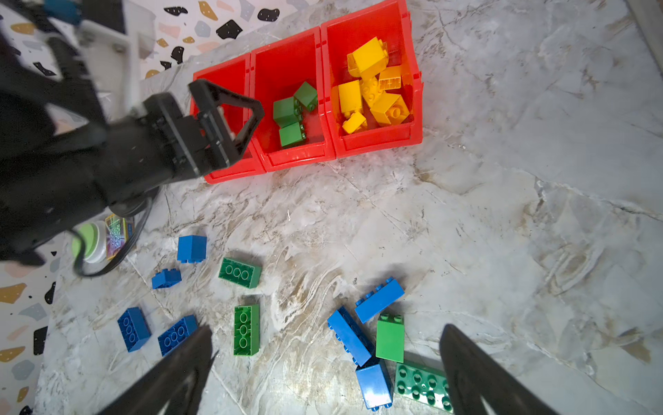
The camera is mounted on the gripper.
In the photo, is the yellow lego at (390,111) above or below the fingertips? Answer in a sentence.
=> The yellow lego at (390,111) appears above the fingertips in the photo.
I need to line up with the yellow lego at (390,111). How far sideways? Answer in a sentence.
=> Centering the tool tip on the yellow lego at (390,111) calls for a sideways translation of 9.2 centimetres to the right.
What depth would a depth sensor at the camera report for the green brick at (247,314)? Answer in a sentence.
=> Along the camera's viewing axis, the green brick at (247,314) is 35.4 centimetres out.
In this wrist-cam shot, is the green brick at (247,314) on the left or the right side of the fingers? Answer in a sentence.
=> To line up with the green brick at (247,314), the gripper must shift left.
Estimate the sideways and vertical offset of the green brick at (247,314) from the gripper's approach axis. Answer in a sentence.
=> It's 11.8 centimetres to the left and 21.1 centimetres down in the gripper's frame.
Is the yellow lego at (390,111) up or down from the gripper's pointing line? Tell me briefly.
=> It's up in the gripper's frame.
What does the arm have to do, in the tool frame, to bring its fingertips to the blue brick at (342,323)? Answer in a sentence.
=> You'd move 2.2 centimetres to the right, 17.1 centimetres down and 13.9 centimetres forward.
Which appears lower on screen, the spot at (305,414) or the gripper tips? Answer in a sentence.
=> In the photo, the spot at (305,414) appears lower than the gripper tips.
